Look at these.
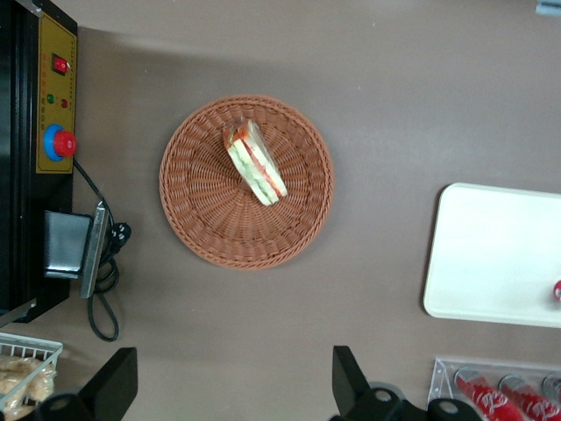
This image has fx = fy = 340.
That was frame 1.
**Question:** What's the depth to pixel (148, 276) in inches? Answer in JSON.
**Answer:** {"answer_in": 24.9}

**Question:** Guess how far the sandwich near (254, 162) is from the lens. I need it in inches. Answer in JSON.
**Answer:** {"answer_in": 20.6}

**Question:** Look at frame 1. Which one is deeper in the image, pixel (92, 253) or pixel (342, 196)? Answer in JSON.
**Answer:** {"answer": "pixel (342, 196)"}

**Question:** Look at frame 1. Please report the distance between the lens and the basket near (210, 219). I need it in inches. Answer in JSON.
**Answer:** {"answer_in": 24.1}

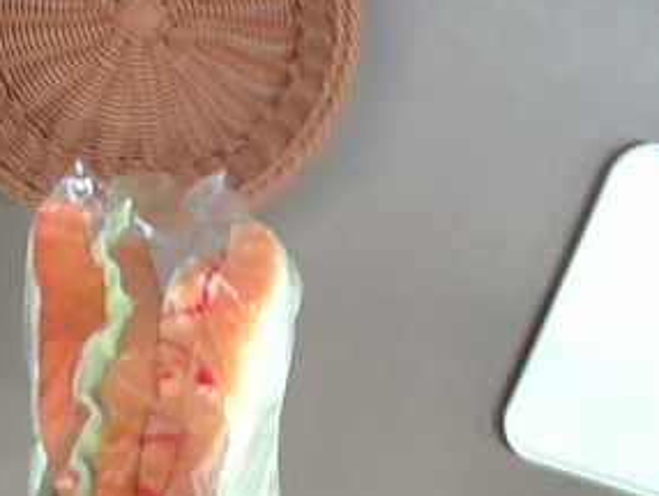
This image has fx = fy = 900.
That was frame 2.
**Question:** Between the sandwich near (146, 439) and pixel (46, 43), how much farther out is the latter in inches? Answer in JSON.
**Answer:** {"answer_in": 18.0}

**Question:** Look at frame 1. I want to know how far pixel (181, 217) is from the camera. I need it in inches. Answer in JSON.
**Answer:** {"answer_in": 23.2}

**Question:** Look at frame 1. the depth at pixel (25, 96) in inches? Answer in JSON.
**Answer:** {"answer_in": 18.2}

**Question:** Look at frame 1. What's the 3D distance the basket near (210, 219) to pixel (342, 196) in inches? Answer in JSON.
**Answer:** {"answer_in": 9.7}

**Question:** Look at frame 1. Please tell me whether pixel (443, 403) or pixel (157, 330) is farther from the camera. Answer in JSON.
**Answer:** {"answer": "pixel (157, 330)"}

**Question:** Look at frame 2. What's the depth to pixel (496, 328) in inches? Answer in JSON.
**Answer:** {"answer_in": 28.0}

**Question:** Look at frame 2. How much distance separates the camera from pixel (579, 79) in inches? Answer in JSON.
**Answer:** {"answer_in": 26.3}

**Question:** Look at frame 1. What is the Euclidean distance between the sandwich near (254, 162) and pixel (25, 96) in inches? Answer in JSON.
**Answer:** {"answer_in": 12.8}

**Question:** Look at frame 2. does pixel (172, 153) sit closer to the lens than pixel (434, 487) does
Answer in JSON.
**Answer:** {"answer": true}

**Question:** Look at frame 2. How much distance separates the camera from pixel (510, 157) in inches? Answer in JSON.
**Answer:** {"answer_in": 26.6}

